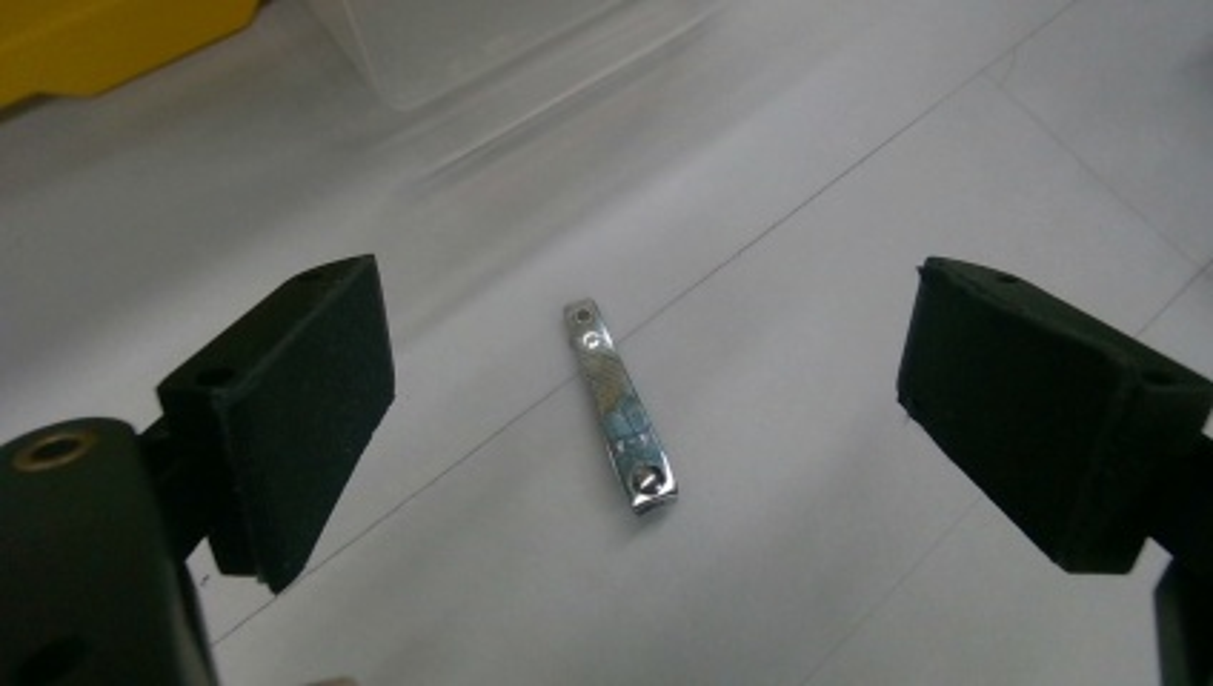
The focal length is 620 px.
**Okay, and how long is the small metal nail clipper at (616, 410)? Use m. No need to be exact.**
0.06 metres

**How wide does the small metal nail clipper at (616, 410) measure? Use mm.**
12 millimetres

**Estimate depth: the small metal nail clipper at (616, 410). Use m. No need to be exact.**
0.16 metres

